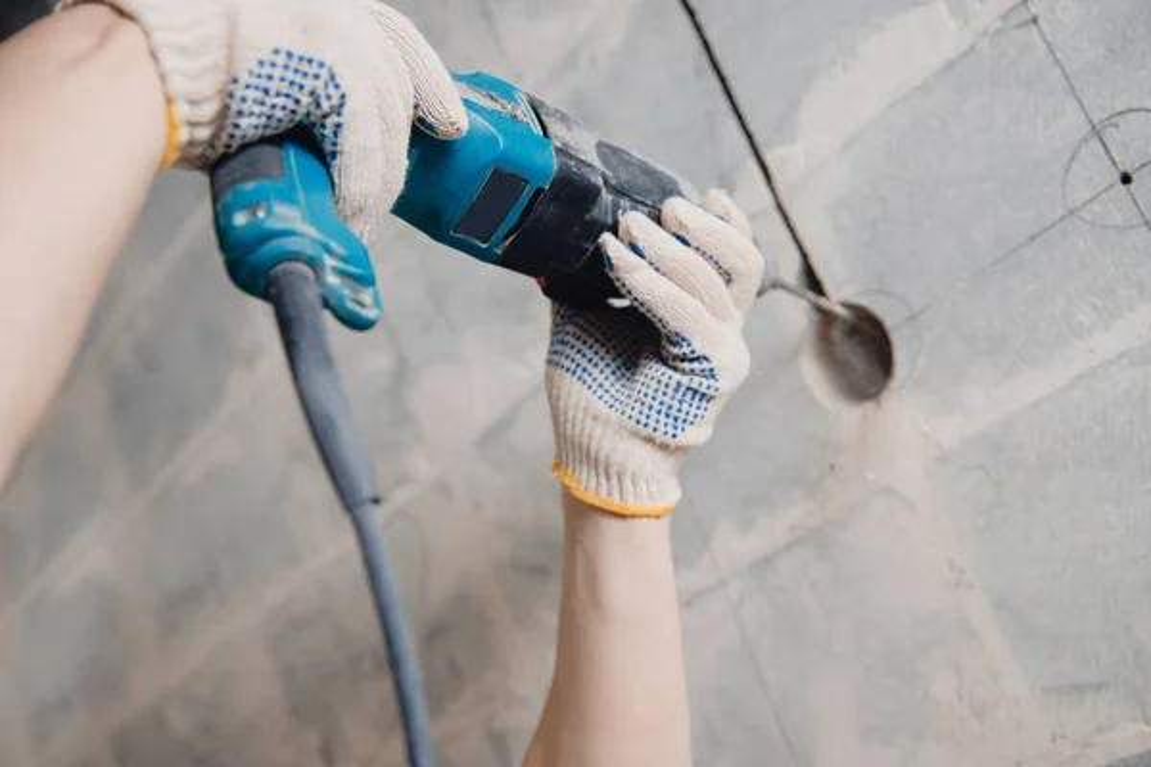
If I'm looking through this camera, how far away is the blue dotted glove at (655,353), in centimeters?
About 80.2 centimeters.

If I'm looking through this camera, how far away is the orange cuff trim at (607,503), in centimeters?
About 78.7 centimeters.

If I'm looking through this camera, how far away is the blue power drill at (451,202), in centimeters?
About 69.2 centimeters.

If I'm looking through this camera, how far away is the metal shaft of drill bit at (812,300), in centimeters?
About 87.4 centimeters.

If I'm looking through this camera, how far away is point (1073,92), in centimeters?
About 79.4 centimeters.

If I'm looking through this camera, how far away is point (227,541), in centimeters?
About 117.2 centimeters.

